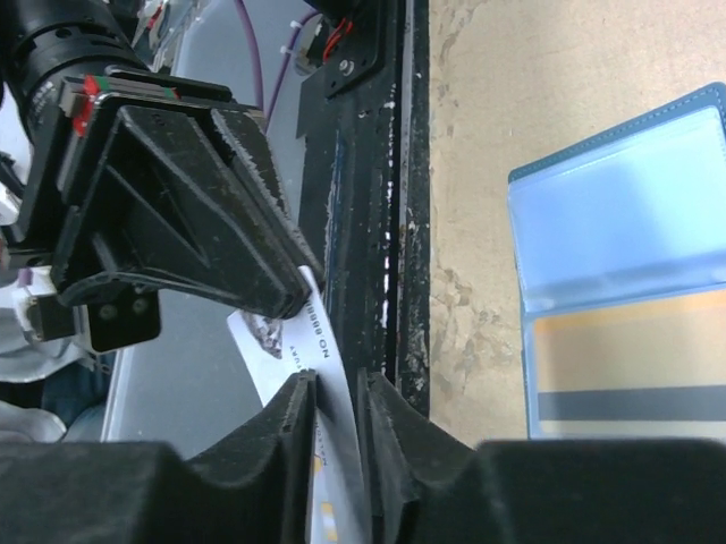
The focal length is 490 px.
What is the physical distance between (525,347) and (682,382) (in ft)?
0.227

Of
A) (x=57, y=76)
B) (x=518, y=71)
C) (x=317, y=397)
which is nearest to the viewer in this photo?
(x=317, y=397)

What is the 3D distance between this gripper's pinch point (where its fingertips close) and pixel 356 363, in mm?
199

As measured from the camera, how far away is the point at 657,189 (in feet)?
0.697

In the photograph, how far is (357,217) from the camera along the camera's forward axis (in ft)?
1.258

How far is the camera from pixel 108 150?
0.515ft

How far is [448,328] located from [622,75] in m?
0.161

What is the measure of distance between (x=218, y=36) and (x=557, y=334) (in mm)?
710

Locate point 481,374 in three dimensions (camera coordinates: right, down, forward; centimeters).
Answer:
(6.4, 5.6, 27.0)

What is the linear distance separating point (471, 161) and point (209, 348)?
34.0 cm

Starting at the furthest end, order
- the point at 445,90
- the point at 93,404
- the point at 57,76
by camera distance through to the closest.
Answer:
the point at 93,404
the point at 445,90
the point at 57,76

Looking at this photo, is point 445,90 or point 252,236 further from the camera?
point 445,90

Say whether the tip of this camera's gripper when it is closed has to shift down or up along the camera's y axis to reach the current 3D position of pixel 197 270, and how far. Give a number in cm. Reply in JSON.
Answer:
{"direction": "up", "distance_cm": 3.8}

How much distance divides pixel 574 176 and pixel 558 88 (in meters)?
0.068

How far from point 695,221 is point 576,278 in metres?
0.052

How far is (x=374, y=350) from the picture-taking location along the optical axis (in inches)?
13.12

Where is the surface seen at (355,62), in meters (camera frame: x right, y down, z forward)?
(-0.007, -0.181, 0.426)

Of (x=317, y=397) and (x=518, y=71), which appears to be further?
(x=518, y=71)

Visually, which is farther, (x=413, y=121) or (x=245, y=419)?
(x=245, y=419)

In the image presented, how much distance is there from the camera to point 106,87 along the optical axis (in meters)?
0.150

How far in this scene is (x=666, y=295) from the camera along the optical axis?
20.4 centimetres

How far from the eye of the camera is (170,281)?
16.8cm

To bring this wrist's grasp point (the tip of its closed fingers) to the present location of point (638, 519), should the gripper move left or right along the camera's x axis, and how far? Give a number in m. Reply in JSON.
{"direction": "right", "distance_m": 0.025}

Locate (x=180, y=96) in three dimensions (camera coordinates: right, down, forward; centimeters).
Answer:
(-6.5, -6.3, 17.4)

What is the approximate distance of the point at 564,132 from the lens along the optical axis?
269 millimetres

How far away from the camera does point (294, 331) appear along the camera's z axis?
0.498 ft

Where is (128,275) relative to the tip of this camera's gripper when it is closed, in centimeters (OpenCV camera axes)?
(-7.8, -3.6, 3.0)
